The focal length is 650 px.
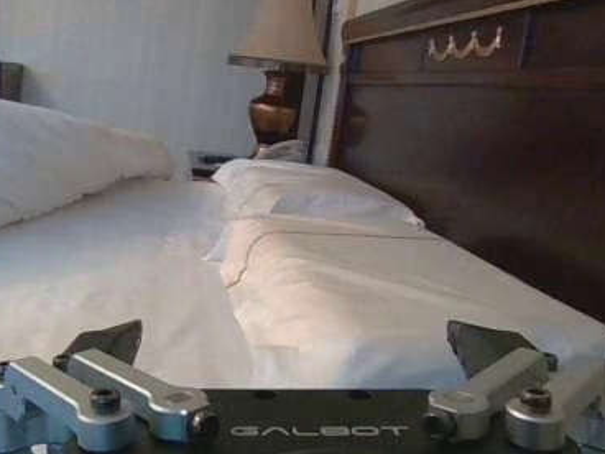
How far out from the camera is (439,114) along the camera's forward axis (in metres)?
1.480

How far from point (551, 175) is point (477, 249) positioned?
269 mm

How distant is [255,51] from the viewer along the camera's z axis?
2570 millimetres

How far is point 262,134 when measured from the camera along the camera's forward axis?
2.755 metres

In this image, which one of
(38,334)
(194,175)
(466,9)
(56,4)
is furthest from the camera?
(56,4)

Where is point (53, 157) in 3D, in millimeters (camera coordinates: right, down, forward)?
(-518, -146, 1309)

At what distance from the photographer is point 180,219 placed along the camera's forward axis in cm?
154.1

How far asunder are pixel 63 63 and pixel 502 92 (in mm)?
3183

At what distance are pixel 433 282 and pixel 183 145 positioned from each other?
10.873ft

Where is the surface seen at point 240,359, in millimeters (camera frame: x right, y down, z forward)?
(-75, 159, 788)

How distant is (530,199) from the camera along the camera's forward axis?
43.39 inches

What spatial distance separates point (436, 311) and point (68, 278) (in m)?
0.586

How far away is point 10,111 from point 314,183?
761 mm

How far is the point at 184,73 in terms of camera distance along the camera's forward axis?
152.59 inches

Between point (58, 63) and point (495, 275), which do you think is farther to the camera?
point (58, 63)

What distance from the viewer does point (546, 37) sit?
1079 mm

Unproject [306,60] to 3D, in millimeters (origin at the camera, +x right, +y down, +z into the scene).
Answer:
(18, -676, 2574)

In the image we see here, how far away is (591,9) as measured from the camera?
0.970m

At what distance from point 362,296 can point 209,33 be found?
3411 millimetres

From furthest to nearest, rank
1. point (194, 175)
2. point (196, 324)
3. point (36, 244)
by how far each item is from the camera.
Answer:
point (194, 175)
point (36, 244)
point (196, 324)

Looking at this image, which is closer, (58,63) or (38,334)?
(38,334)

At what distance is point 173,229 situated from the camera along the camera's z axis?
4.651 ft
